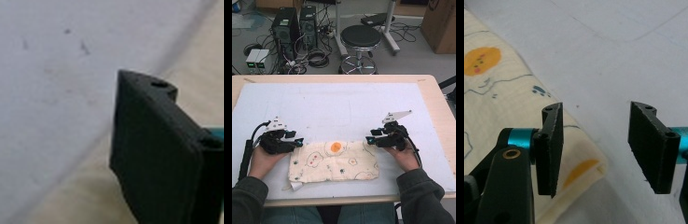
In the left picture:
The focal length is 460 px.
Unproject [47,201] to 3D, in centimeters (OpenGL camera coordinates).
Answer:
(-1.6, -2.2, -11.4)

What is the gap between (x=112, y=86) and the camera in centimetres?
15.8

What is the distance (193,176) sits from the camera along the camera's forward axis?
0.076 meters

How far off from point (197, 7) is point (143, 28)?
2.7 centimetres

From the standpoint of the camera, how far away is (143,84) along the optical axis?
0.319 ft

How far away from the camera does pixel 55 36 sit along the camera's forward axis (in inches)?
6.36

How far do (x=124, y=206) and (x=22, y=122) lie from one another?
0.053 meters

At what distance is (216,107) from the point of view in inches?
5.37

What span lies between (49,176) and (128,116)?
4.5 cm

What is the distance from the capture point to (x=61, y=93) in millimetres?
150

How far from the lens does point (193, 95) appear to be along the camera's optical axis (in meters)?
0.139

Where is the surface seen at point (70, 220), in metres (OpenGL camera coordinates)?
(-0.010, -0.025, -0.109)

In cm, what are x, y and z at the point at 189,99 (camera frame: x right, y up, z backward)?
(2.0, 0.4, -13.6)

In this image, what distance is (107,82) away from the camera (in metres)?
0.158

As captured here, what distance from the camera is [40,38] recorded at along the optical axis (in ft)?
0.523
